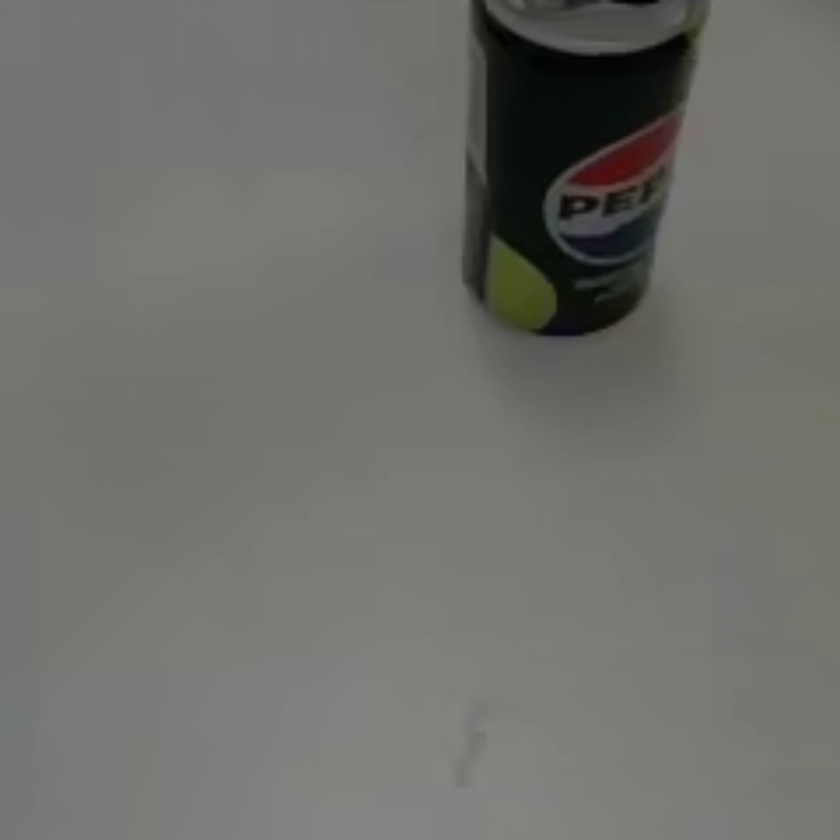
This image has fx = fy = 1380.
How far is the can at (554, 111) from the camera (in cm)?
30.9
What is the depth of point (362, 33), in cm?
42.2
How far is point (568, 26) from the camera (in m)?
0.286
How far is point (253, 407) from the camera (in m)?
0.352
